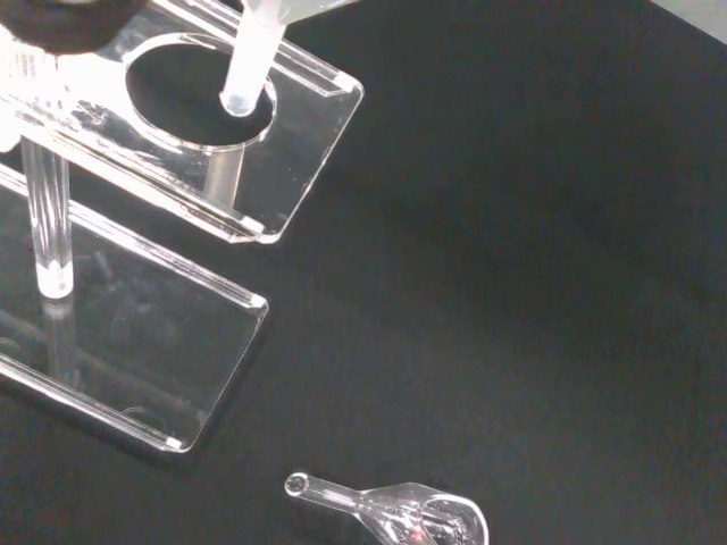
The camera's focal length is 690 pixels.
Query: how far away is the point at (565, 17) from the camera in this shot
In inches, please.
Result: 25 inches.
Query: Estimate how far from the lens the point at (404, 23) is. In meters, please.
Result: About 0.55 meters from the camera.
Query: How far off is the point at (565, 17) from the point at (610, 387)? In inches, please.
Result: I'd say 14 inches.
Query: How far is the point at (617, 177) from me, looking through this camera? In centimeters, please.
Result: Roughly 54 centimeters.
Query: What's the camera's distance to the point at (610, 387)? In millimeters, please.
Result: Close to 443 millimeters.
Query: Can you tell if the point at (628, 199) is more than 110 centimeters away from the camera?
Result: No.
